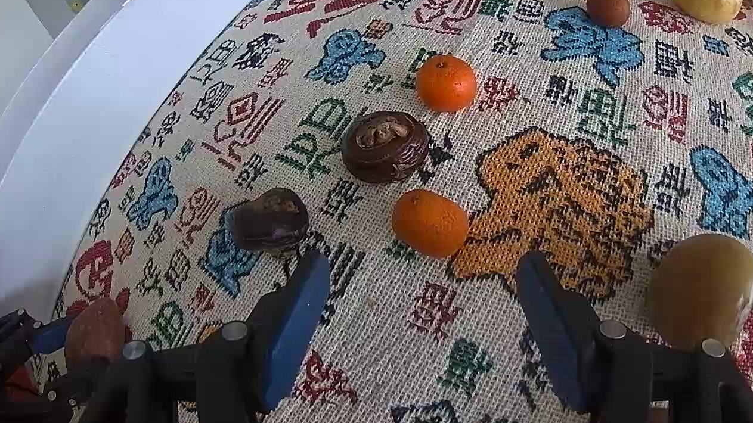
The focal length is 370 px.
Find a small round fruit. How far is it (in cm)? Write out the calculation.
Pixel: (430, 222)
Edges: (394, 207), (465, 239)
Apparent size = √((465 − 394)² + (239 − 207)²) = 78 px
True size ≈ 3.2 cm
Distance from the camera = focal length × true size / apparent size = 370 × 3.2 / 78 = 15.2 cm
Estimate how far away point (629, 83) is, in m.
0.191
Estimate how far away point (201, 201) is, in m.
0.202
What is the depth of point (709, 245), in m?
0.097
